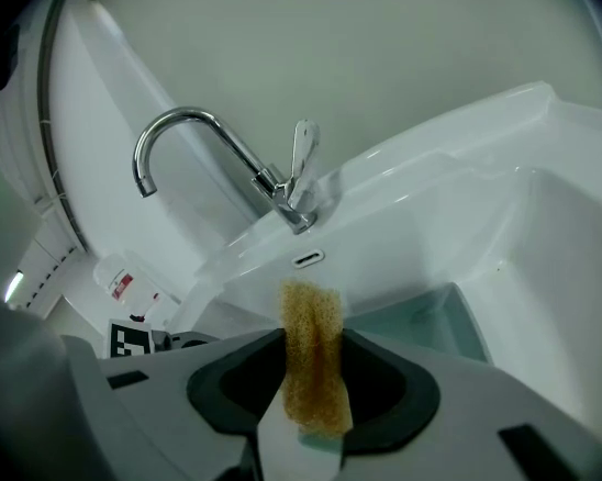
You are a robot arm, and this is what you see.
shallower of the spot at pixel <192, 208> and the spot at pixel <355, 174> = spot at pixel <355, 174>
the spot at pixel <403, 314> depth (from camera) (m) = 0.179
the spot at pixel <286, 308> depth value (m) = 0.109
the yellow sponge seen at <312, 347> z distance from camera (m) = 0.096
the yellow sponge seen at <312, 347> / the spot at pixel <412, 182> distance (m) = 0.200
the spot at pixel <331, 400> camera distance (m) = 0.086
camera-to-spot at pixel <412, 182> distance (m) = 0.167
